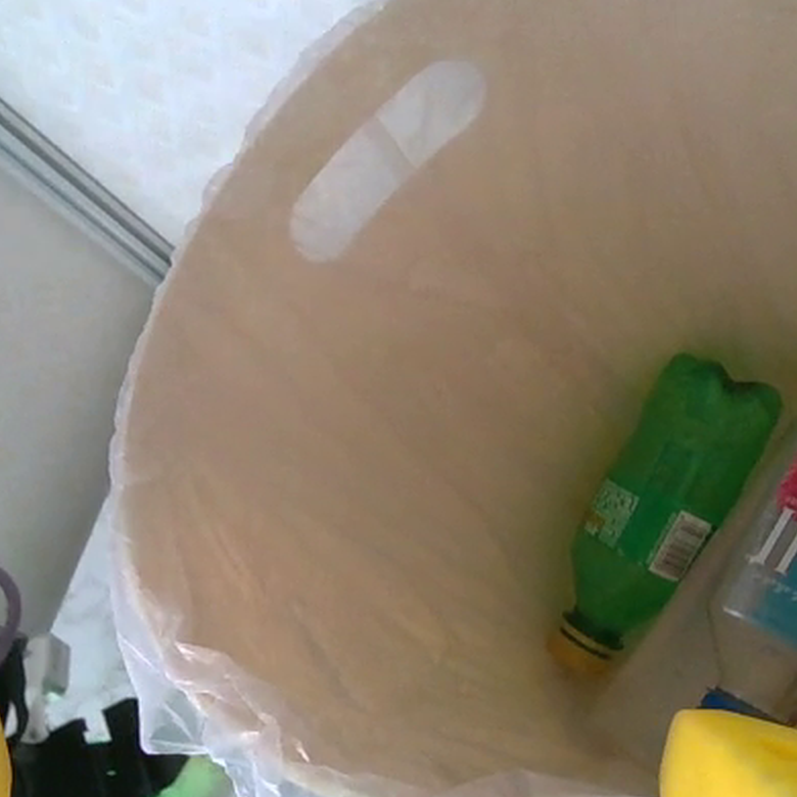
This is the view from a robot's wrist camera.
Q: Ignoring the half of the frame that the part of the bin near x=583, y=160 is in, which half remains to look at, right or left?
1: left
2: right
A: 1
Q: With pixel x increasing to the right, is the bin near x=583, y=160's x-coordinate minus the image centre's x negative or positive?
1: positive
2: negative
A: 1
